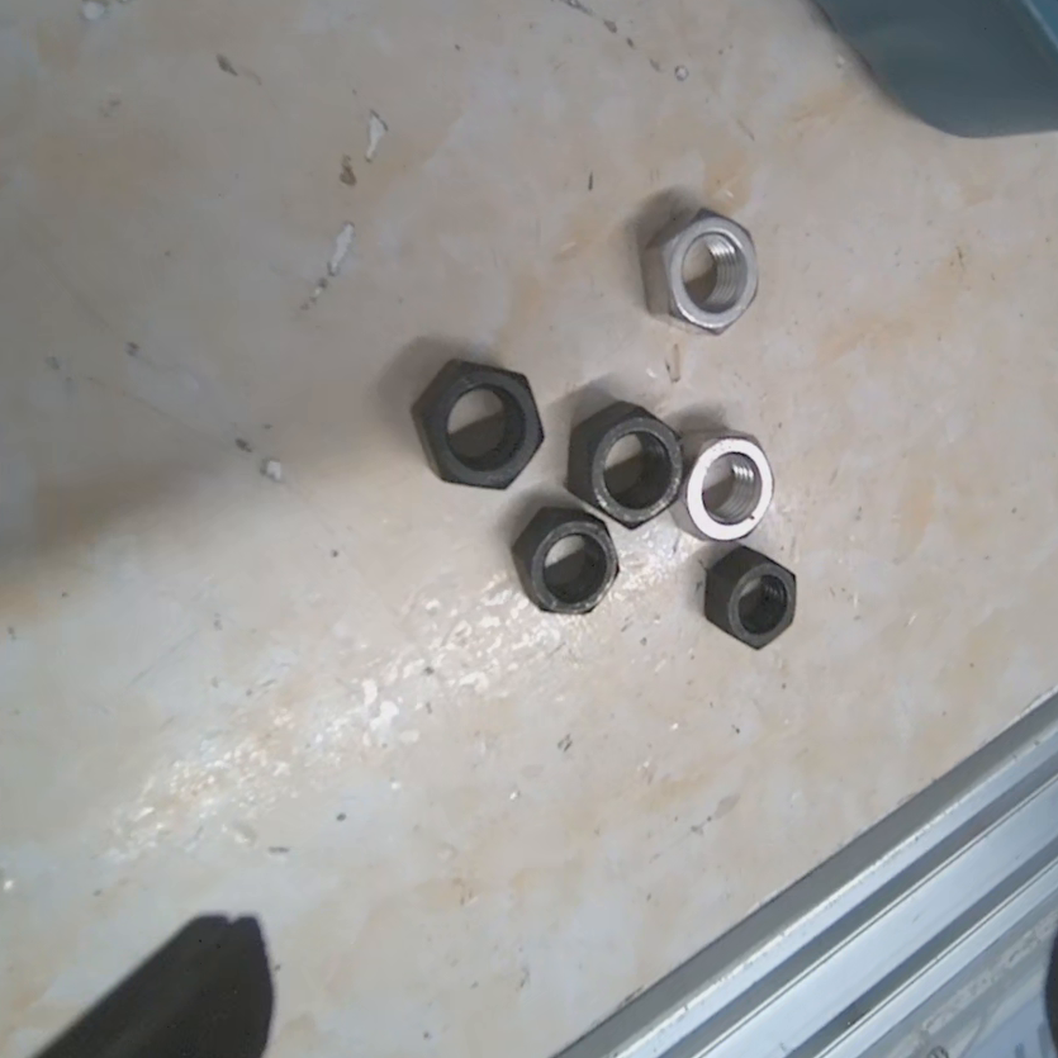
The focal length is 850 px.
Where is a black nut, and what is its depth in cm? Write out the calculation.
Position in the image: (482, 451)
Edges: (413, 412), (542, 438)
Size in the image = sqrt((542 - 413)^2 + (438 - 412)^2) = 132 px
Real size: about 2.6 cm
Depth = focal length * real size / size in the image = 850 * 2.6 / 132 = 16.7 cm
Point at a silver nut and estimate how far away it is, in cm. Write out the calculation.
Position in the image: (701, 256)
Edges: (648, 247), (756, 291)
Size in the image = sqrt((756 - 648)^2 + (291 - 247)^2) = 117 px
Real size: about 2.7 cm
Depth = focal length * real size / size in the image = 850 * 2.7 / 117 = 19.6 cm
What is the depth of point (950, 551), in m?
0.251
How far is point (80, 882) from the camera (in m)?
0.164
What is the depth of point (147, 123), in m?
0.149
